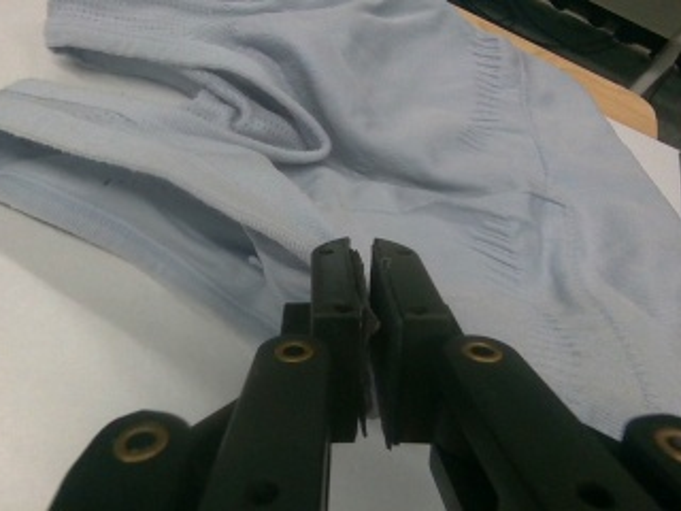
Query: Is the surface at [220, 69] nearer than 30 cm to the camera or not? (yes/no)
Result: yes
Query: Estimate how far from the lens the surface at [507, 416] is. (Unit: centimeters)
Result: about 5.8 cm
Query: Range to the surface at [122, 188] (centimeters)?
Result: about 18.3 cm
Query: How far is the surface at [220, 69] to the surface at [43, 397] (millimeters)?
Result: about 156 mm
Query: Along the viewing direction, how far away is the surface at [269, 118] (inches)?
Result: about 8.6 in
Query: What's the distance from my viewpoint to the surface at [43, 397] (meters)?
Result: about 0.151 m
